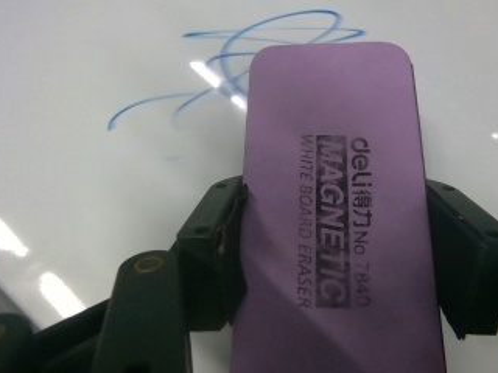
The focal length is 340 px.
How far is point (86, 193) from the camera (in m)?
0.116
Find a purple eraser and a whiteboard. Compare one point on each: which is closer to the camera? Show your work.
Purple eraser: pixel (336, 314), depth ≈ 7.5 cm
Whiteboard: pixel (106, 128), depth ≈ 12.4 cm
Depths: 7.5 < 12.4
Closer: purple eraser
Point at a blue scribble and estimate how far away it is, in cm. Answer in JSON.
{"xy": [259, 33], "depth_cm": 14.3}
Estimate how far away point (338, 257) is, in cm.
7.9
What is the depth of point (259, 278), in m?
0.079
